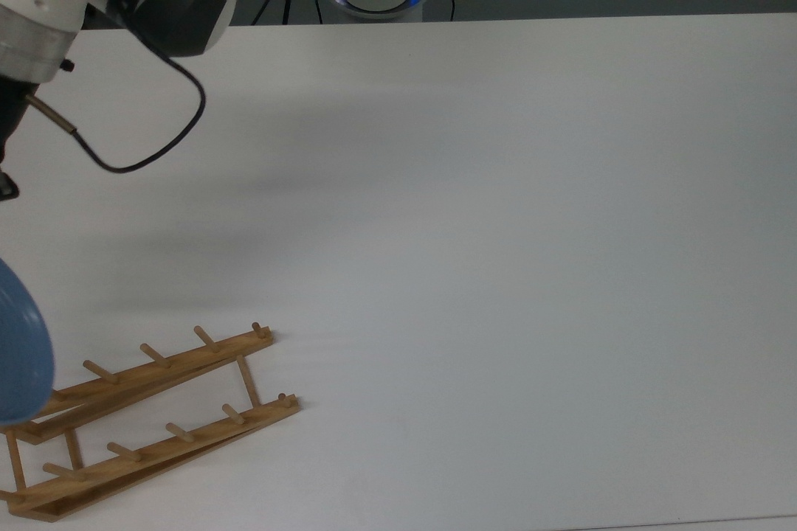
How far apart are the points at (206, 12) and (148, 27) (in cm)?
5.1
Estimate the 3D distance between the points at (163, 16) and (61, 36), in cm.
8.7
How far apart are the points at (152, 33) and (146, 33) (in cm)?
0.7
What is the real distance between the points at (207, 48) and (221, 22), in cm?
3.0
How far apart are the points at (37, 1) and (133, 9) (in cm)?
9.5
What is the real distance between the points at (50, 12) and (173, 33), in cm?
10.2
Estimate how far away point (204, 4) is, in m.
0.55
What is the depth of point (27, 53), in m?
0.48
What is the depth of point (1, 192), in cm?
52.7
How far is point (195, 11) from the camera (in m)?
0.55
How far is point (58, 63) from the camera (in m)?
0.51
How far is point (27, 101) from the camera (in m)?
0.52
